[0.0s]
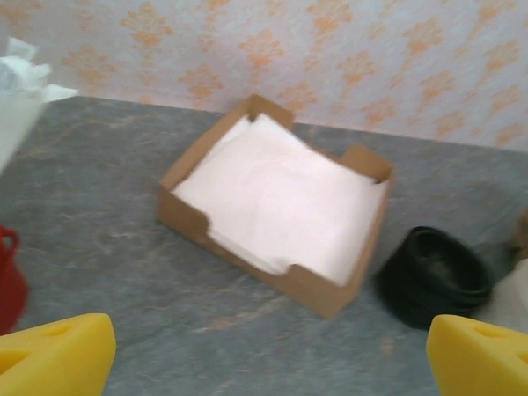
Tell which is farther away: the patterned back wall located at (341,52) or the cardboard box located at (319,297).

patterned back wall

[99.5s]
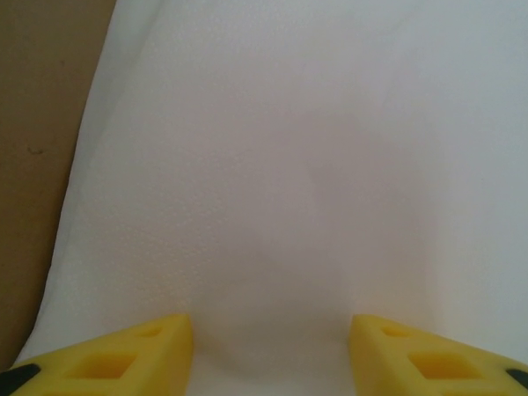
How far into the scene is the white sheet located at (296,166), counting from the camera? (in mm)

88

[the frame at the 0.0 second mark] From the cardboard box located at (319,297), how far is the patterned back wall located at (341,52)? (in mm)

335

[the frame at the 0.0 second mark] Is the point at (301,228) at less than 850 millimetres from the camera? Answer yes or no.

Yes

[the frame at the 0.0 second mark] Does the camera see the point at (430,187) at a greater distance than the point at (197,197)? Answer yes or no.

Yes

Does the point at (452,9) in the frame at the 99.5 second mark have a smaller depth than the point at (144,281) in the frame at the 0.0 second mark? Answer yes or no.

Yes

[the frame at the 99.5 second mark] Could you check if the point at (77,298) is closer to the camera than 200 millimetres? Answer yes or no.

Yes

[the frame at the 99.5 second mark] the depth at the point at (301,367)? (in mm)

87

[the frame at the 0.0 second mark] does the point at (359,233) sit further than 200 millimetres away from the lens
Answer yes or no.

Yes

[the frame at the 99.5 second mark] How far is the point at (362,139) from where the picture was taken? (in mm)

88

